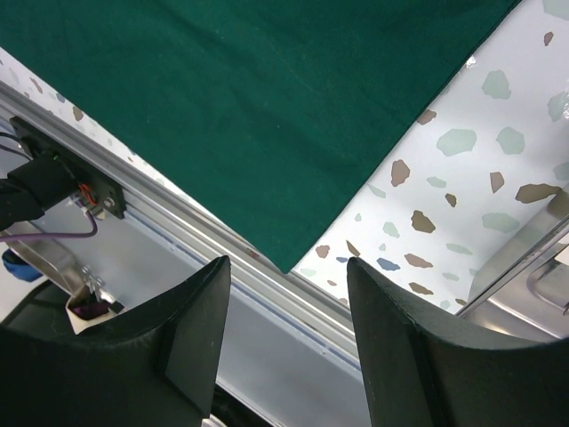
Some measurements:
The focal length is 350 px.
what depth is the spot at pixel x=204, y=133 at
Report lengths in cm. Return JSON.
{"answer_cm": 29.4}
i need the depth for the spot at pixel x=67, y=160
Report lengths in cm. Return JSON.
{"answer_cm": 45.5}
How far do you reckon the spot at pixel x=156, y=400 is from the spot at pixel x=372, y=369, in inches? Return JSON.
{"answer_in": 2.5}
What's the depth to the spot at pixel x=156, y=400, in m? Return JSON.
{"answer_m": 0.068}
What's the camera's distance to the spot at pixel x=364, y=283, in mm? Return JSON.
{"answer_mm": 113}
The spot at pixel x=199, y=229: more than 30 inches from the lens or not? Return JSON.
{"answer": false}
